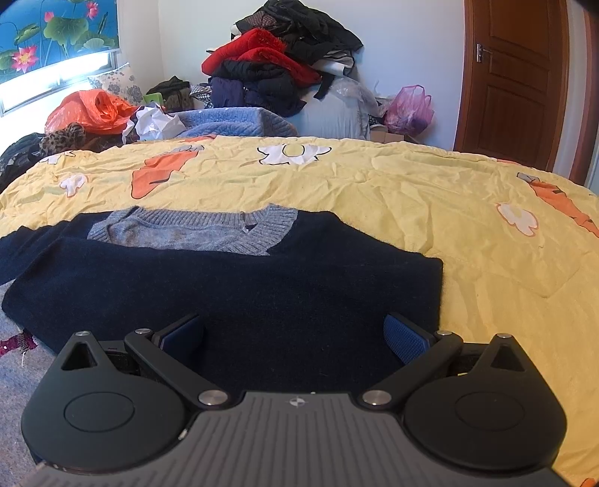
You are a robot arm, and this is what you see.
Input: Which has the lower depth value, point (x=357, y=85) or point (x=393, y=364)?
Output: Point (x=393, y=364)
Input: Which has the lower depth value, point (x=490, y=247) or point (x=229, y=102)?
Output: Point (x=490, y=247)
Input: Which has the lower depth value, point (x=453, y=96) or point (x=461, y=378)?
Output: Point (x=461, y=378)
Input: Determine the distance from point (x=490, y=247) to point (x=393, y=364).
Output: Around 15 centimetres
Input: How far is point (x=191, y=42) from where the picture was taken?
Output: Around 194 centimetres
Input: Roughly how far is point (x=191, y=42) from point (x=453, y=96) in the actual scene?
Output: Around 231 centimetres
